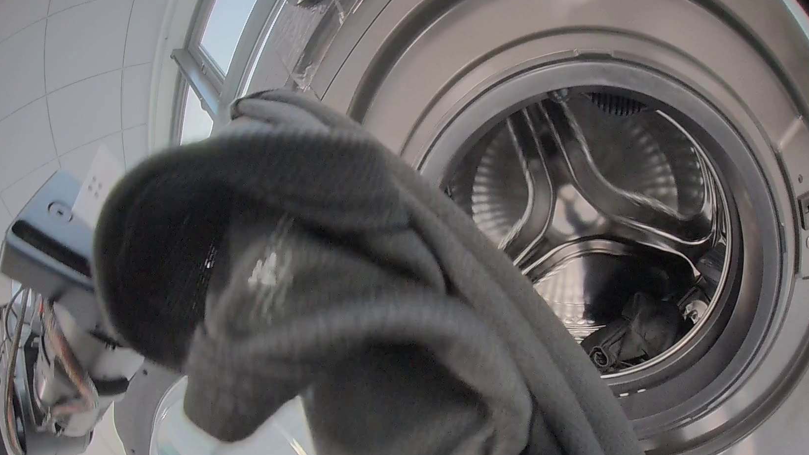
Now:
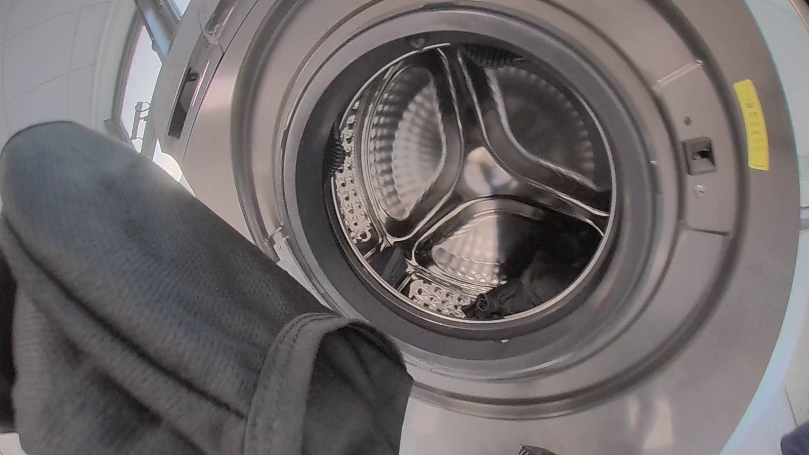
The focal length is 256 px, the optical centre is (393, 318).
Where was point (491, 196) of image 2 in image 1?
[581, 237]
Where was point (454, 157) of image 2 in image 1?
[541, 201]
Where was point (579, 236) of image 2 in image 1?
[668, 267]
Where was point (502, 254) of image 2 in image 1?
[592, 293]
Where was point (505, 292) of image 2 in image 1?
[611, 336]
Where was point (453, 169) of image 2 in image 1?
[541, 213]
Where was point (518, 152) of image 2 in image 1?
[608, 192]
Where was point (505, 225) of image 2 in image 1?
[595, 264]
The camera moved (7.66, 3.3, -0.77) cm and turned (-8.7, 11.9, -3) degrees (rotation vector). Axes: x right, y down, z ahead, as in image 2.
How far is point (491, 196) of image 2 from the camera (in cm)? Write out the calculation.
In image 1: (581, 237)
Lens distortion: too large to triangulate
Depth ≈ 40.5 cm
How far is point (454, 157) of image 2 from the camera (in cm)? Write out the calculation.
In image 1: (541, 201)
Lens distortion: too large to triangulate
Depth ≈ 38.3 cm
